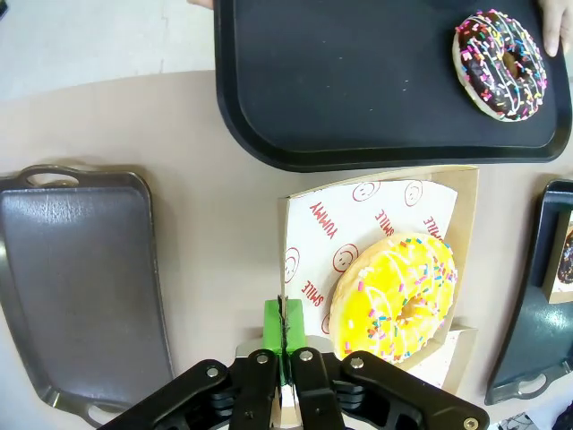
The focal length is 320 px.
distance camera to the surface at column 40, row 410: 0.416 metres
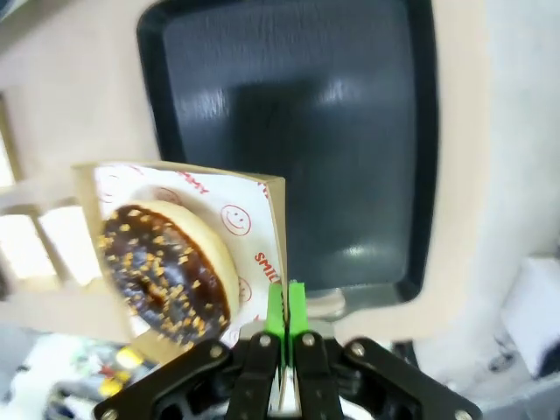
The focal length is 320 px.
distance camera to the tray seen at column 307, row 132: 0.316 metres
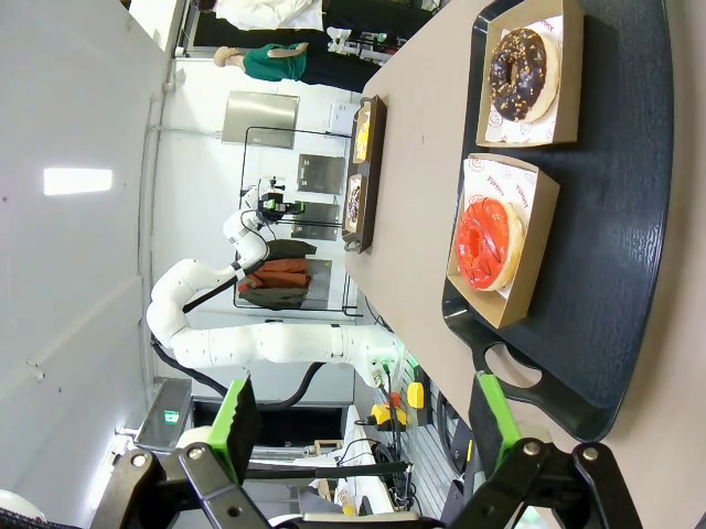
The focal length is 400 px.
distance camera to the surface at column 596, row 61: 0.248 metres
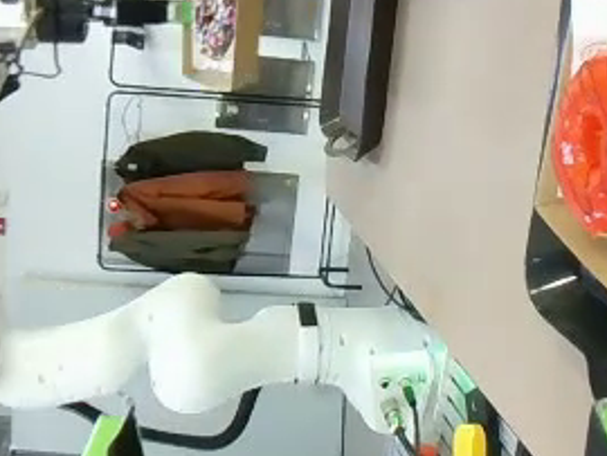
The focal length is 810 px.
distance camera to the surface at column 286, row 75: 4.353 metres
